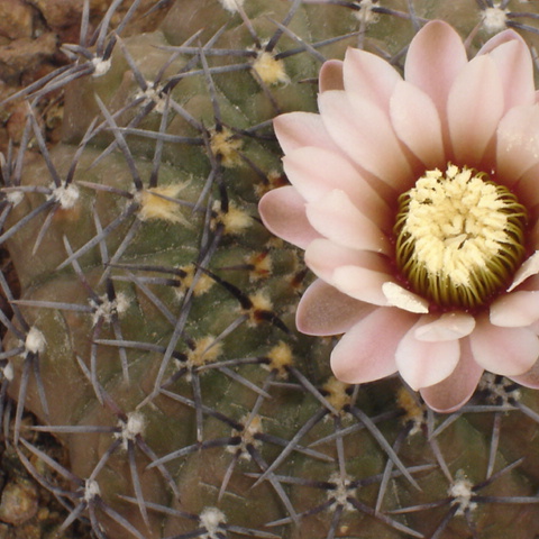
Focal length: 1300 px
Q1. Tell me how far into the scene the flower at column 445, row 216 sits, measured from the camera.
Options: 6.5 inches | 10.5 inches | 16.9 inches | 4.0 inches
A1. 6.5 inches

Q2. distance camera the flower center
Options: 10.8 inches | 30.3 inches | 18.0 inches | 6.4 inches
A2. 6.4 inches

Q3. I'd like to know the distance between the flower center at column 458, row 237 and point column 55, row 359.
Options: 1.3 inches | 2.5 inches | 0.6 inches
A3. 2.5 inches

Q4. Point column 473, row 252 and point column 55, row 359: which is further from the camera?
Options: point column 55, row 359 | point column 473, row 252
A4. point column 55, row 359

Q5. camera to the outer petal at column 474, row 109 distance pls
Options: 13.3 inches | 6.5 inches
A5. 6.5 inches

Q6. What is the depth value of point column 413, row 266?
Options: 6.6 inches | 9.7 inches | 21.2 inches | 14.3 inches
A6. 6.6 inches

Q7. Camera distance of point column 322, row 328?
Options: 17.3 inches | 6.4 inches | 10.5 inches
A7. 6.4 inches

